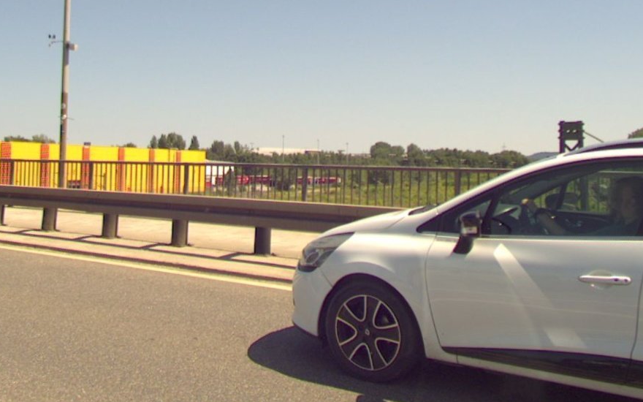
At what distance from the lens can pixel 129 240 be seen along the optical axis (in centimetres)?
990

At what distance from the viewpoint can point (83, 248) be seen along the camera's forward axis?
9.28 meters

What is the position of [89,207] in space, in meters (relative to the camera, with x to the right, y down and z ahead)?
(-3.20, 0.10, 9.79)

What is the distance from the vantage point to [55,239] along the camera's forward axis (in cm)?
1007

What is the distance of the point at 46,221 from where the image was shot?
12.4 meters

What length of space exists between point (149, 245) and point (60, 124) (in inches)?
252

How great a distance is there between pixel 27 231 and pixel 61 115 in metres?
4.51

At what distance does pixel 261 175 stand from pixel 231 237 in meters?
1.58

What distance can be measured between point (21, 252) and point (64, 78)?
6326 millimetres

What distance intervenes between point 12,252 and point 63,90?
6284 mm

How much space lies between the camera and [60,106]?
1461cm

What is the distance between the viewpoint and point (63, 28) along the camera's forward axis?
1467cm

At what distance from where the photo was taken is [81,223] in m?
12.4

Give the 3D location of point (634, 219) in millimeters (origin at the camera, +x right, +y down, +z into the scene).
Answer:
(1575, 78, 3957)

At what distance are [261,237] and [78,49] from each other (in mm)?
7013

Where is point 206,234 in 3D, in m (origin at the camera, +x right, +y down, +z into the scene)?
(-1.73, 0.49, 10.80)

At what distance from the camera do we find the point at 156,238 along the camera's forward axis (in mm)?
10180

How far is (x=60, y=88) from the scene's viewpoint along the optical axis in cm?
1468
